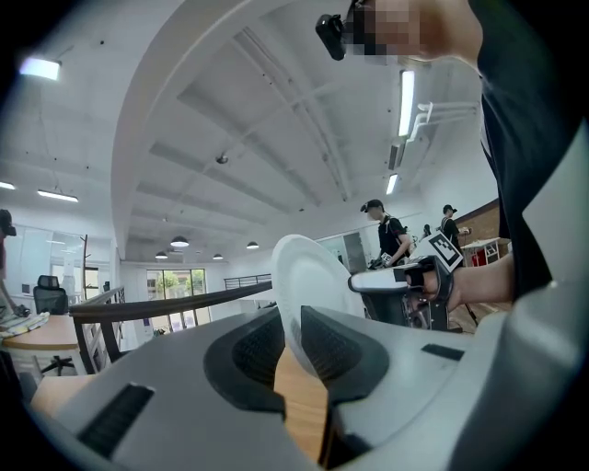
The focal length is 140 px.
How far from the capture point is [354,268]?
20.389ft

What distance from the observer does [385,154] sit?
3.079m

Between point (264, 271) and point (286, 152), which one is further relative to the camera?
point (264, 271)

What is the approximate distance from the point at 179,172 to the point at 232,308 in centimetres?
797.6

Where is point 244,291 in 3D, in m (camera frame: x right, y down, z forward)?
(-0.404, 0.447, 1.069)

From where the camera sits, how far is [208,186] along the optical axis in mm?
3758

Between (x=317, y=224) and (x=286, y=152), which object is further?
(x=317, y=224)

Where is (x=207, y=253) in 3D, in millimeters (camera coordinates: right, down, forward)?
(-4964, 958, 7285)

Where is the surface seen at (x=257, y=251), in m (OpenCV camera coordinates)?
(-1.983, 0.806, 7.437)

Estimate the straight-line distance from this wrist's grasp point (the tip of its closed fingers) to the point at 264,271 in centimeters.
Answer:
752.9

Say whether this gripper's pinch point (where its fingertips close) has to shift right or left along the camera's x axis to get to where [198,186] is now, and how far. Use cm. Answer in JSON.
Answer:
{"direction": "left", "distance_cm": 291.1}

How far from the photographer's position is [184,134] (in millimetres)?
1991

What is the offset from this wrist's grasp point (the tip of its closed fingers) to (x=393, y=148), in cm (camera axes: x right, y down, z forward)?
(194.6, -178.8, 200.5)

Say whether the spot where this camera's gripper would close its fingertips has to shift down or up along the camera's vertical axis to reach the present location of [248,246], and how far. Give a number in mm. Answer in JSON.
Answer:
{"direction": "down", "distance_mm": 365}

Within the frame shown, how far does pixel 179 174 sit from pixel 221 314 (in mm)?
8069

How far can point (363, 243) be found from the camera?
5.897 metres

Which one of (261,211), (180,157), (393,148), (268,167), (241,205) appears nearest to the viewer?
(393,148)

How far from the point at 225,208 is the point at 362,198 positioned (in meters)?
5.683

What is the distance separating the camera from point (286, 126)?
2.347 metres

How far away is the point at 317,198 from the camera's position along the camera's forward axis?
5728mm

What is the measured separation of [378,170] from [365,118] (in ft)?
7.310

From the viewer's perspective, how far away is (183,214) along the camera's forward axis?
14.955 ft

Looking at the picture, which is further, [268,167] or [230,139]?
[268,167]

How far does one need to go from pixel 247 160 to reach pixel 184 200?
2616 mm

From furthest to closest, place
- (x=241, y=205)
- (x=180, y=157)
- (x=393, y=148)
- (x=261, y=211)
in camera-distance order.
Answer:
(x=261, y=211) > (x=241, y=205) > (x=180, y=157) > (x=393, y=148)

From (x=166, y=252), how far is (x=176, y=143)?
18.556 feet

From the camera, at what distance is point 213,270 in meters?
8.200
